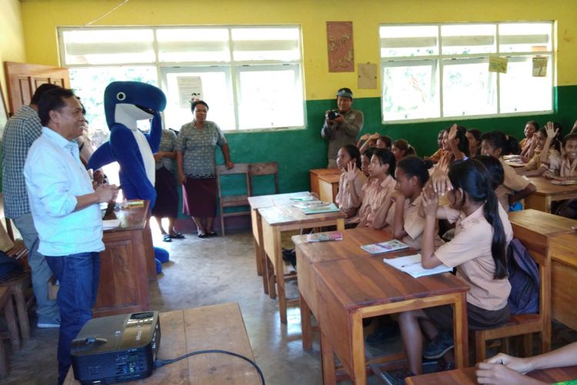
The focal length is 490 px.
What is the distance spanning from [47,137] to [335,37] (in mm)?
4629

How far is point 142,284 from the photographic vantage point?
309cm

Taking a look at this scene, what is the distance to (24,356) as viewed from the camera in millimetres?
2926

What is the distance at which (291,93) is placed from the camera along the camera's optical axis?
6.27 meters

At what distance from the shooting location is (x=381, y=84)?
252 inches

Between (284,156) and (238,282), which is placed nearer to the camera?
(238,282)

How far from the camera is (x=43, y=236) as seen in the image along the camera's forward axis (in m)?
2.23

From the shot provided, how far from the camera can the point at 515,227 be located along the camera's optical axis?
7.45 feet

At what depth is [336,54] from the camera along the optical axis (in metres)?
6.16

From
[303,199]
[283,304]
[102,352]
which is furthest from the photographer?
[303,199]

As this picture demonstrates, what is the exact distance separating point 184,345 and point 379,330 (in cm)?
153

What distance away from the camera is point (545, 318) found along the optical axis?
2105 millimetres

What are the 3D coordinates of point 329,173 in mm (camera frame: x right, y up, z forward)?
(486, 222, 5727)

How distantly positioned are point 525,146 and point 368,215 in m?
3.91

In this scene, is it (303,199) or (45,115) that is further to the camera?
(303,199)

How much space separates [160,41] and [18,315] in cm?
369

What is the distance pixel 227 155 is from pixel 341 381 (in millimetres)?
3893

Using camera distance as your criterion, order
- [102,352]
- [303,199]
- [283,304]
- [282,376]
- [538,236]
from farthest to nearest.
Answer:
1. [303,199]
2. [283,304]
3. [282,376]
4. [538,236]
5. [102,352]

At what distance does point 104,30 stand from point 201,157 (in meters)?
1.85

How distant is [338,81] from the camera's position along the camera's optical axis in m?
6.22

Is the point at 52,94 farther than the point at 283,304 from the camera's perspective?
No

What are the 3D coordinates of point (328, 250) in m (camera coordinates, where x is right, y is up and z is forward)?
(0.20, -0.28, 2.36)

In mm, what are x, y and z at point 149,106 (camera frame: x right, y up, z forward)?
(-993, 613, 3471)
